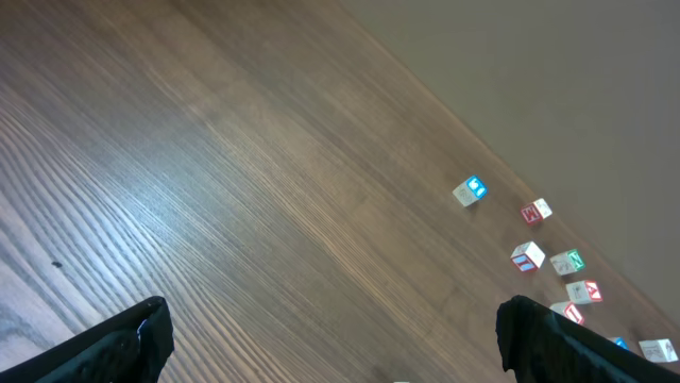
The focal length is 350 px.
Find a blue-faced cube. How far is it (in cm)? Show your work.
Position in the image: (471, 190)
Endpoints: (458, 200), (482, 183)
Apparent size = sqrt((482 - 458)^2 + (200 - 183)^2) = 29 px
Physical size ≈ 4.1 cm
Distance from the camera = focal length * physical size / apparent size = 350 * 4.1 / 29 = 49.5 cm
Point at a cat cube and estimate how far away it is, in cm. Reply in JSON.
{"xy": [537, 212], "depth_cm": 55.2}
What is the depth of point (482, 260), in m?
0.489
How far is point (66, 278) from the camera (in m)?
0.288
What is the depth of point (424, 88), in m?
0.620
